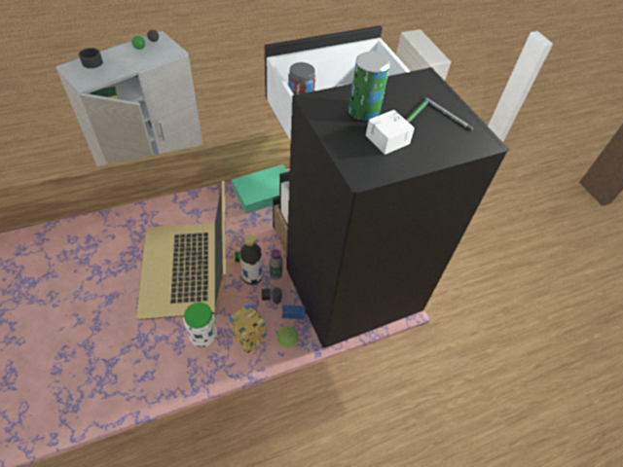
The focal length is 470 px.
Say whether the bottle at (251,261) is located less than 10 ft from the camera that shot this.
Yes
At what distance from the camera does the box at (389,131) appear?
2.9 ft
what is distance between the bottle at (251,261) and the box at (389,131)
2.2 ft
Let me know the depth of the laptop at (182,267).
4.9 ft
